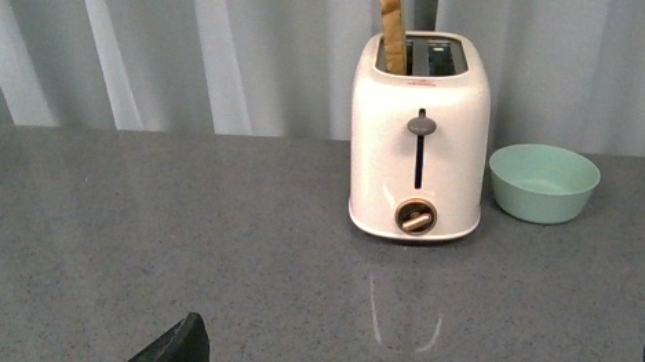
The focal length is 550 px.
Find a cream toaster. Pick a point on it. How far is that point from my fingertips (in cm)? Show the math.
Where the fingertips would meet: pixel (421, 337), depth ≈ 10.2 cm
Cream toaster: pixel (421, 123), depth ≈ 46.0 cm
Ahead = object depth − fingertip depth = 46.0 − 10.2 = 35.8 cm
Right of the fingertips ≈ 3.1 cm
Down from the fingertips ≈ -10.3 cm
Total distance = √(ahead² + right² + down²) = √(35.8² + 3.1² + (-10.3)²) = 37.4 cm
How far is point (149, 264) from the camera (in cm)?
52.9
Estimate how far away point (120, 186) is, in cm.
66.7
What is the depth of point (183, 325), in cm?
9.4
